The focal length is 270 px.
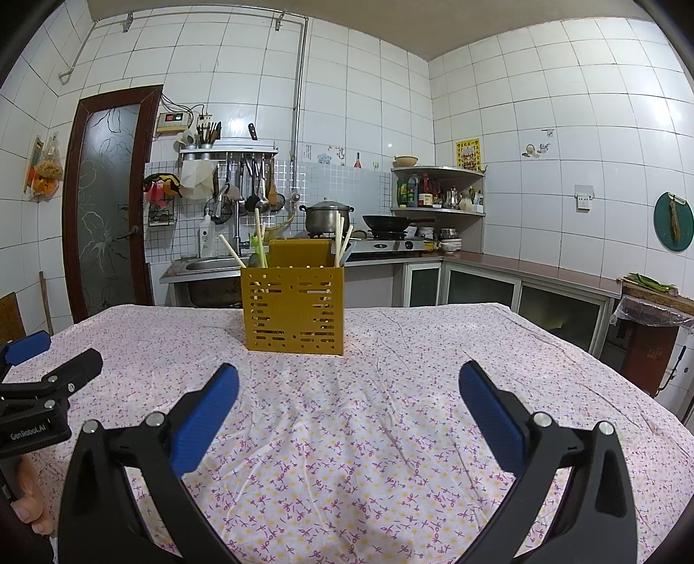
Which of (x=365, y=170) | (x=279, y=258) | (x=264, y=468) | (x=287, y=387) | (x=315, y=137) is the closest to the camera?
(x=264, y=468)

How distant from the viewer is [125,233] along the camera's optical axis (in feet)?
3.767

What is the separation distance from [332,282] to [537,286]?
116.6 cm

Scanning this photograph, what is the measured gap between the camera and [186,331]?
1.398ft

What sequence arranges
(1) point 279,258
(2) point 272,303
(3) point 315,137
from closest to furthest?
(2) point 272,303 → (1) point 279,258 → (3) point 315,137

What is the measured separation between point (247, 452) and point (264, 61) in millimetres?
2049

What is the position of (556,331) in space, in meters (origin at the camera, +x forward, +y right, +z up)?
(1.013, 1.036, -0.240)

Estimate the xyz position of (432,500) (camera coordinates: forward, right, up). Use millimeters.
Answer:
(143, 64, -163)

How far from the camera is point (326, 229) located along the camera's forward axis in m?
1.386

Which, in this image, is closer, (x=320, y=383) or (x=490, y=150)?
(x=320, y=383)

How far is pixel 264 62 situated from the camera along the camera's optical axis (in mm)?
1302

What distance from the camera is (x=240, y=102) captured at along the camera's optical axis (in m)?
1.312

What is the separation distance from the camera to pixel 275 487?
156 mm

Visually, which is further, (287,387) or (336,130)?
(336,130)

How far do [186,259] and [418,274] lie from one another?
1.325 meters

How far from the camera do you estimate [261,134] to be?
1437 mm

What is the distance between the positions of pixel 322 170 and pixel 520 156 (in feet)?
4.725

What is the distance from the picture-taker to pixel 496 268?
1260 millimetres

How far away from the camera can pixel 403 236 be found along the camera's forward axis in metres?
1.637

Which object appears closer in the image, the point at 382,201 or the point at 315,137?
the point at 315,137

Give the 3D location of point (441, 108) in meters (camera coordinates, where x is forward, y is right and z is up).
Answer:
(1.999, 0.879, 1.617)

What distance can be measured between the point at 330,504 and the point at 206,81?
76.80 inches

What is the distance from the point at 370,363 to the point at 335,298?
0.335ft
